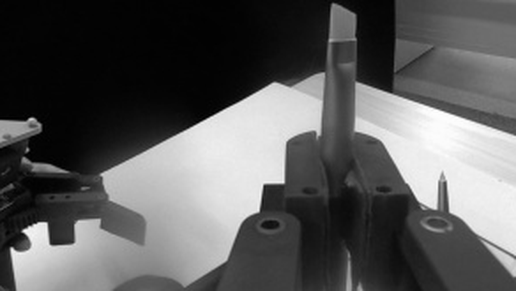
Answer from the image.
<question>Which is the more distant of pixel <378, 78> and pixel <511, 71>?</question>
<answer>pixel <511, 71></answer>
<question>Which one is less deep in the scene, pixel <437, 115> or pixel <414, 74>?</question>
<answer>pixel <437, 115></answer>
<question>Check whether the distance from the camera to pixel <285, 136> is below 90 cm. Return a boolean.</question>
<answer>true</answer>
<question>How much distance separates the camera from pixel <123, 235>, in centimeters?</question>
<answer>31.3 cm</answer>
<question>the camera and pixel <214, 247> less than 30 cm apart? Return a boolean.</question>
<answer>false</answer>
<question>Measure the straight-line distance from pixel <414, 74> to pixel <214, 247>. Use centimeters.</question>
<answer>176.7 cm</answer>
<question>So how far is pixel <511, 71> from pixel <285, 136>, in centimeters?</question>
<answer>165.4 cm</answer>
